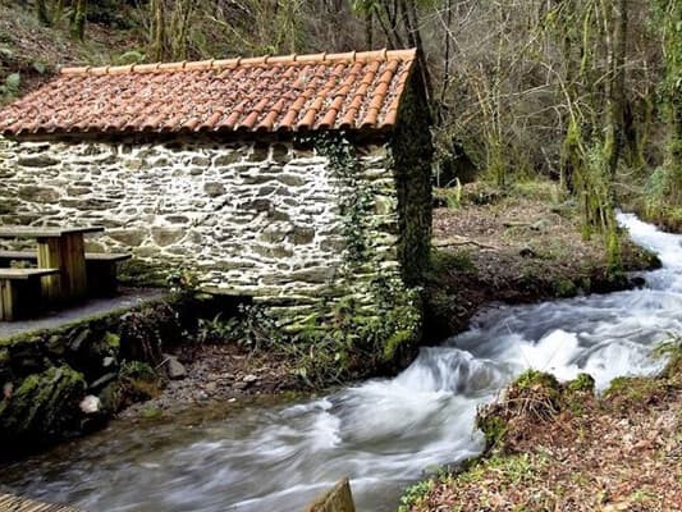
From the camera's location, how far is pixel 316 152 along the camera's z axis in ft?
22.6

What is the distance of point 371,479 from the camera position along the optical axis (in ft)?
15.2

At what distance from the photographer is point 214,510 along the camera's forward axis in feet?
14.4

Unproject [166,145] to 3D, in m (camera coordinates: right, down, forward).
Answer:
(-2.05, -1.31, 7.43)

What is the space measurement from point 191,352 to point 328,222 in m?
2.14

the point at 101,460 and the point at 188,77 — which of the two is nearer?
the point at 101,460

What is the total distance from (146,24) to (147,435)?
40.8 feet

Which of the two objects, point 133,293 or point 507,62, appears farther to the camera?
point 507,62

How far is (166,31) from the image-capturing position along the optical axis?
504 inches

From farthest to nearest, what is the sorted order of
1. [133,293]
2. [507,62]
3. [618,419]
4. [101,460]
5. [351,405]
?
[507,62] > [133,293] > [351,405] > [101,460] > [618,419]

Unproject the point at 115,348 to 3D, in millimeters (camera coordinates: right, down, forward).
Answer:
(-2217, 913, 6203)

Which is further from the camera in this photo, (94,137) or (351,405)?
(94,137)

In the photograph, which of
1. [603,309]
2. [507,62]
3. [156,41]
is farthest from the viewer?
[507,62]

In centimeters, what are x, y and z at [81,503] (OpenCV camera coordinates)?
(-185, 176, 448)

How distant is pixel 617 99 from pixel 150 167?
1008 centimetres

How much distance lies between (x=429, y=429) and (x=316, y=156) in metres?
3.14

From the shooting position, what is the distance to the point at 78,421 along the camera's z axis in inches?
220

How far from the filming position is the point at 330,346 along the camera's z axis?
6.91 metres

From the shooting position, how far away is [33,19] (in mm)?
14320

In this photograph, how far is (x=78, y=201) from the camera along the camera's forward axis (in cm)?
784

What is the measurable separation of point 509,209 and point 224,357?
33.0ft

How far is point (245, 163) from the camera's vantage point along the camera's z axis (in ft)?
23.6

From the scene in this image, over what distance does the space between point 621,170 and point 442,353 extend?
11.1m
